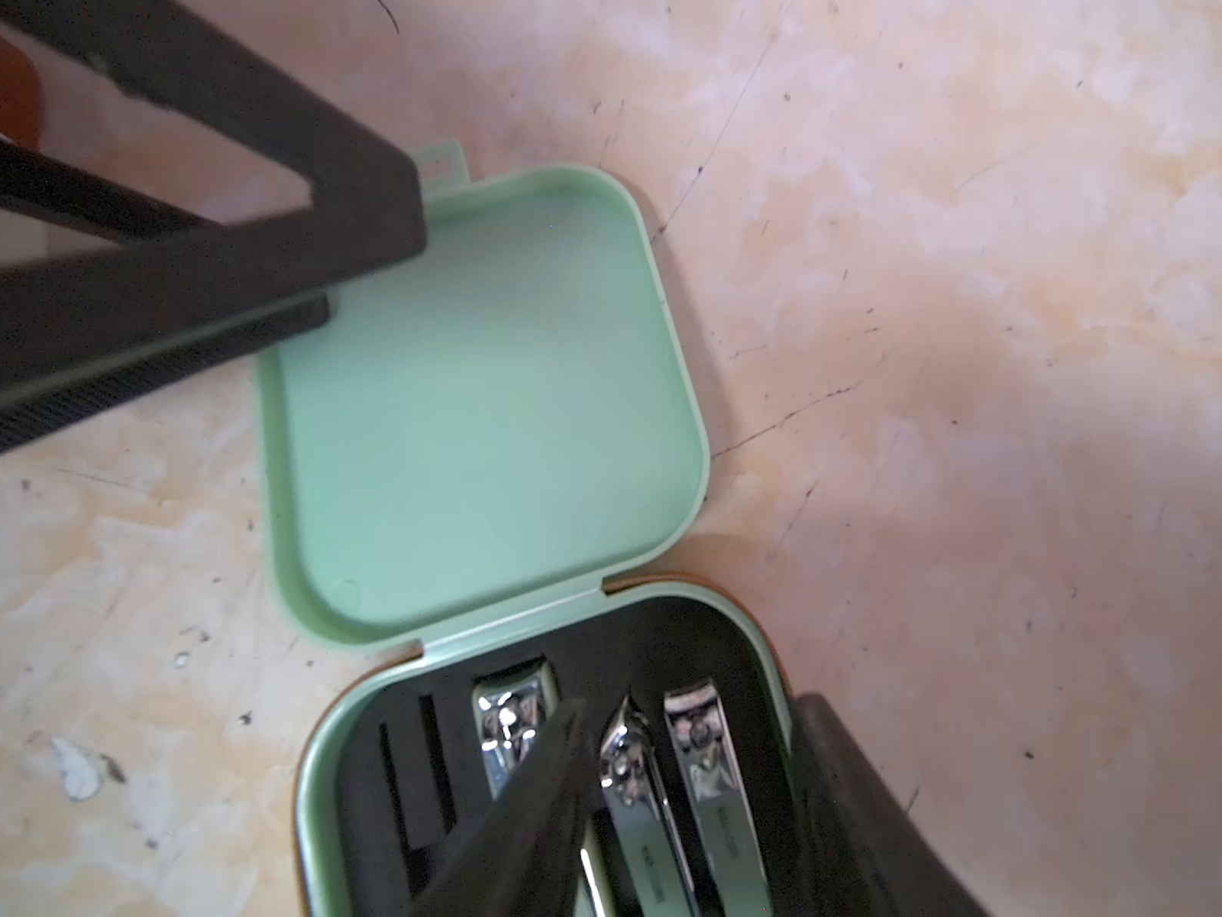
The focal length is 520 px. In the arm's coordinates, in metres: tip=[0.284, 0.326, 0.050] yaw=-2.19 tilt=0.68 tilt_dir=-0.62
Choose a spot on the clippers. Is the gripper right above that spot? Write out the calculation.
Clippers: pixel (696, 763)
Spot straight below the gripper: (682, 709)
Error right in the picture ≈ 0.003 m
Error up in the picture ≈ -0.011 m
Picture right, in the arm's axes = (cos(yaw), sin(yaw)) = (cos(-2.19), sin(-2.19)) = (-0.580, -0.814)
Picture up, in the arm's axes = (-sin(yaw), cos(yaw)) = (0.814, -0.580)
Move = error right * picture right + error up * picture up = 0.003 * (-0.580, -0.814) + (-0.011) * (0.814, -0.580) = (-0.011, 0.004) m
Goal = tip + move = (0.284, 0.326) + (-0.011, 0.004) = (0.273, 0.330) m
Length of the move = sqrt((-0.011)^2 + 0.004^2) = 0.012 m
Lined up (within 0.02 m)? 0.012 < 0.02, so yes
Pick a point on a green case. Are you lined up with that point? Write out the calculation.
Green case: pixel (486, 398)
Spot straight below the gripper: (682, 709)
Error right in the picture ≈ -0.054 m
Error up in the picture ≈ 0.073 m
Picture right, in the arm's axes = (cos(yaw), sin(yaw)) = (cos(-2.19), sin(-2.19)) = (-0.580, -0.814)
Picture up, in the arm's axes = (-sin(yaw), cos(yaw)) = (0.814, -0.580)
Move = error right * picture right + error up * picture up = -0.054 * (-0.580, -0.814) + 0.073 * (0.814, -0.580) = (0.091, 0.002) m
Goal = tip + move = (0.284, 0.326) + (0.091, 0.002) = (0.375, 0.328) m
Length of the move = sqrt(0.091^2 + 0.002^2) = 0.091 m
Lined up (within 0.02 m)? 0.091 >= 0.02, so no
